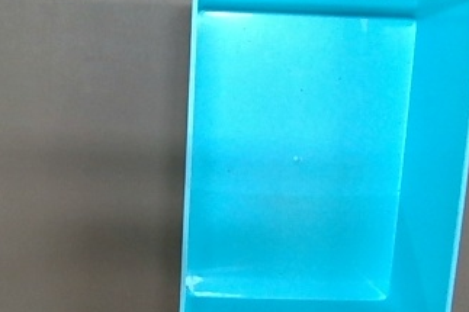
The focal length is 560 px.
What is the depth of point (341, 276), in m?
0.591
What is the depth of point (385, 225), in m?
0.584
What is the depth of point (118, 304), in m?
0.589
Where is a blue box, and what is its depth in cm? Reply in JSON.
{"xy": [331, 96], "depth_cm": 56.2}
